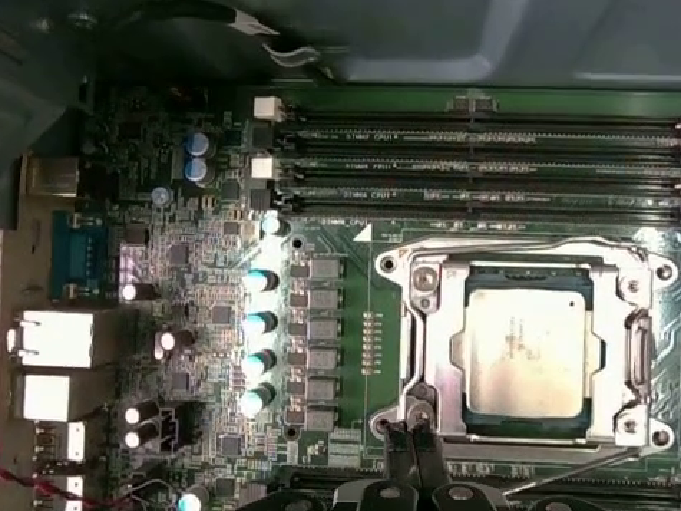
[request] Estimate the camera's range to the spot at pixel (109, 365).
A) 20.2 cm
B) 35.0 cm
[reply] A)
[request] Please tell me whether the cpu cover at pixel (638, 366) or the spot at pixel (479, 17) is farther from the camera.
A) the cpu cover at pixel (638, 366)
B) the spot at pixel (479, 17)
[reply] A)
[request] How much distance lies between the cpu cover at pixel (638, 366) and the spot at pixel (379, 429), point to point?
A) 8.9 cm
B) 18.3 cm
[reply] A)
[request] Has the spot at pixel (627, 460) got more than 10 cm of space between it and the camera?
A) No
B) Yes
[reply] B)
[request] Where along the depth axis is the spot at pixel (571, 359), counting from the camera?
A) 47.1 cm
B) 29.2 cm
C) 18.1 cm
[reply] C)
